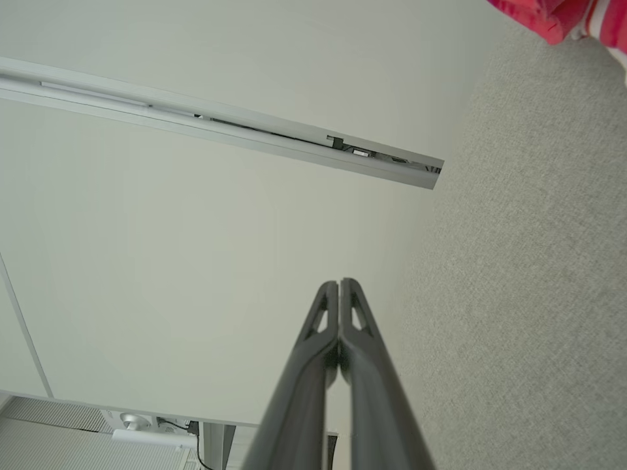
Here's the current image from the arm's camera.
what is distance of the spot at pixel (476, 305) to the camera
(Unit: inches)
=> 9.2 inches.
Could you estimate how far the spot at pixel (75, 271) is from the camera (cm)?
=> 76.1 centimeters.
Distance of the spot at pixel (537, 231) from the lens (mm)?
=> 185 millimeters.
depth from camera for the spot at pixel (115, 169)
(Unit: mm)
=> 640 millimeters.
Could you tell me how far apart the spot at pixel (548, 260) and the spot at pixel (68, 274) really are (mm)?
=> 916 millimeters.
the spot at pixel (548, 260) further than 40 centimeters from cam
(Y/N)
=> N.
